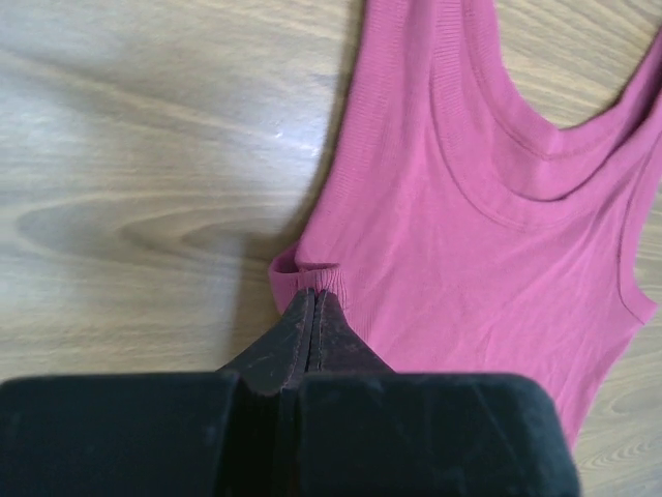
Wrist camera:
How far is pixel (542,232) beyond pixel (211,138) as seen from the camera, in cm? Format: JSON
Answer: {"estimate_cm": 10.6}
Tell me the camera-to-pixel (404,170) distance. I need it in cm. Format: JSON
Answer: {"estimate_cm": 20.6}
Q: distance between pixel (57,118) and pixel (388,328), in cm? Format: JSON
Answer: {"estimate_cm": 18.5}
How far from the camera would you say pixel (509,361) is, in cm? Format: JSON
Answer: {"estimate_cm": 30.1}
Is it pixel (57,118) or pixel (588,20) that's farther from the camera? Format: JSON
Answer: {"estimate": "pixel (588,20)"}
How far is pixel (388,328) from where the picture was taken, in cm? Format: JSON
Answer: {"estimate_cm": 23.7}
